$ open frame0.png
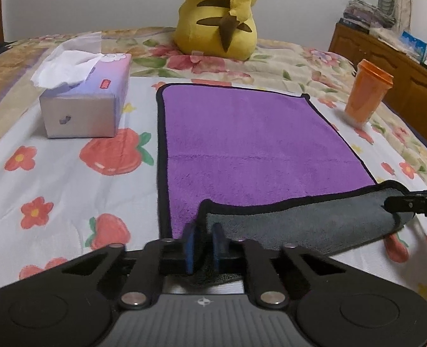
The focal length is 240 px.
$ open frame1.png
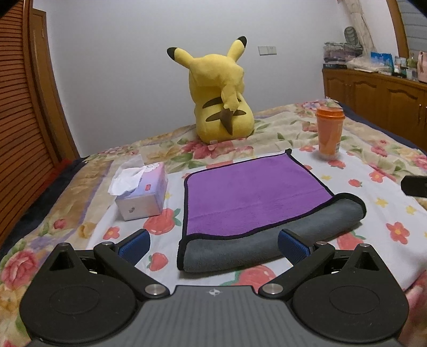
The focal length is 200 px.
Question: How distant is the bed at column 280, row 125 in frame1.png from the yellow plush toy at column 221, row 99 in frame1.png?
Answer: 303 millimetres

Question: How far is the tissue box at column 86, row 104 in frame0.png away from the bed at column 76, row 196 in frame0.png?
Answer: 98 millimetres

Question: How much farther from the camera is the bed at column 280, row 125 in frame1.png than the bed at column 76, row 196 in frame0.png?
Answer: 629 millimetres

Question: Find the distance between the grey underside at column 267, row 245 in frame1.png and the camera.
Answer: 262 millimetres

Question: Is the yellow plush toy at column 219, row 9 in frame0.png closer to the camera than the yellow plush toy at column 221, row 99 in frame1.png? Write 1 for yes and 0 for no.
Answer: 1

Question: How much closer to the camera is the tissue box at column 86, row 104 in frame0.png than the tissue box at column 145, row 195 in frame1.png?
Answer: 162 millimetres

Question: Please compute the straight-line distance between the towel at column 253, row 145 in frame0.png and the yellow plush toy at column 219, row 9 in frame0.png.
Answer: 452 millimetres

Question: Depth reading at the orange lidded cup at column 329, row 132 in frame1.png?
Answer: 430 millimetres

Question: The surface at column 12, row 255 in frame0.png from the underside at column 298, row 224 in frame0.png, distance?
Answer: 236 millimetres

